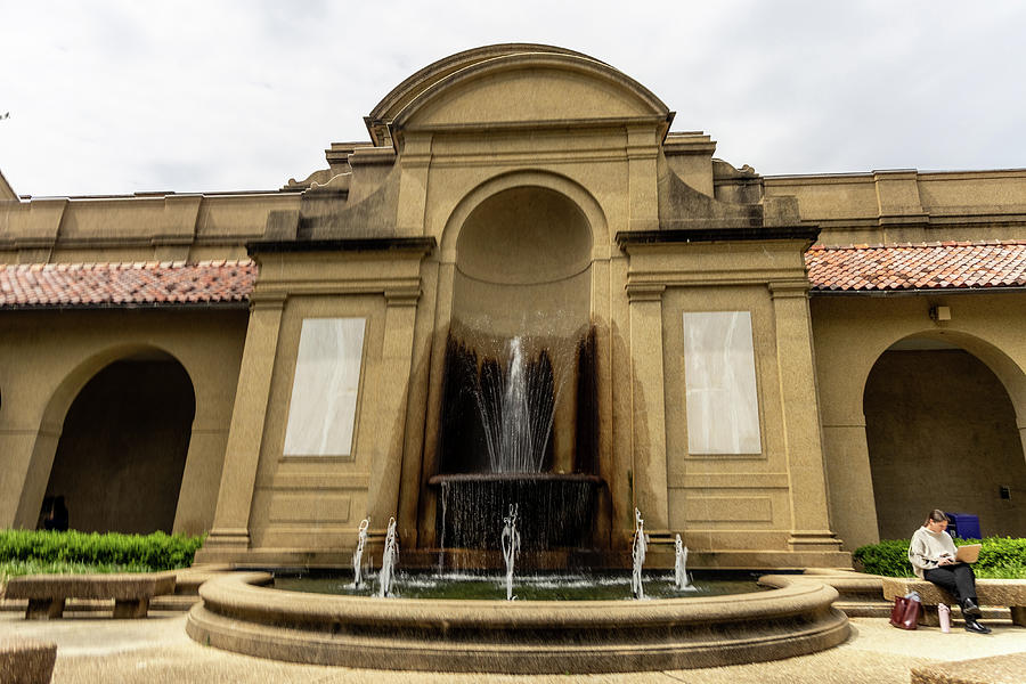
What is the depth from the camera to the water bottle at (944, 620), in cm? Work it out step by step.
Opposite edges: (943, 603), (944, 633)
Actual size parallel to the image plane ≈ 32.4 cm
Apparent size = sqrt((944 - 943)^2 + (633 - 603)^2) = 30 px
Focal length ≈ 620 px
Depth = focal length * actual size / apparent size = 620 * 32.4 / 30 = 669.6 cm
